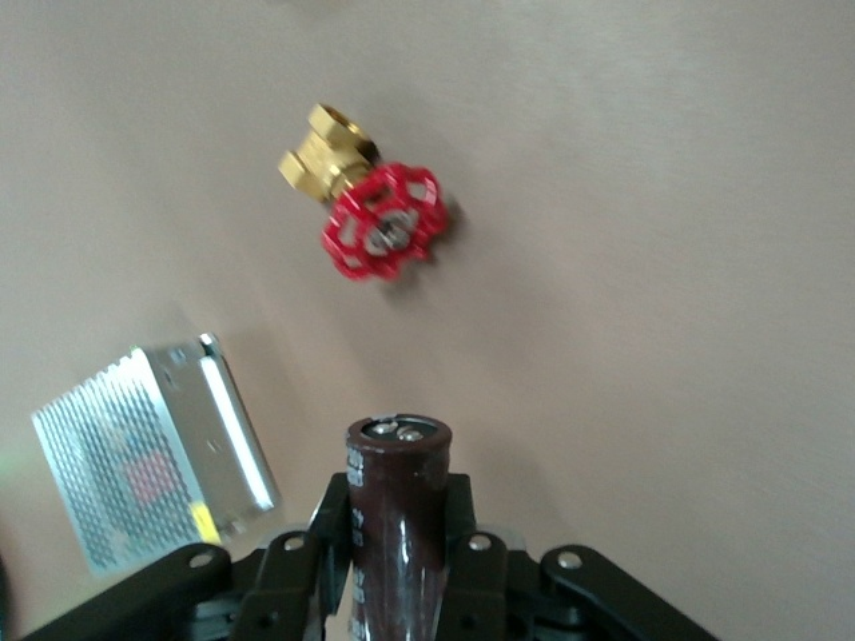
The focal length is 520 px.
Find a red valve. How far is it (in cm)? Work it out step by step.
Position in the image: (384, 223)
Edge pixels: (331, 255), (439, 190)
Span in pixels = sqrt((439 - 331)^2 + (255 - 190)^2) = 126 px
True span: about 4.7 cm
Distance from the camera = focal length * true span / span in pixels = 520 * 4.7 / 126 = 19.4 cm
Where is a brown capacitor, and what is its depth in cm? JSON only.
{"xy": [398, 450], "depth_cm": 13.4}
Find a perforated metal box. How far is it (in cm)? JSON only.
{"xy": [152, 450], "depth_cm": 25.3}
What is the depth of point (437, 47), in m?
0.21
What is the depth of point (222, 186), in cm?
26.5
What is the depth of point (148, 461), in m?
0.26
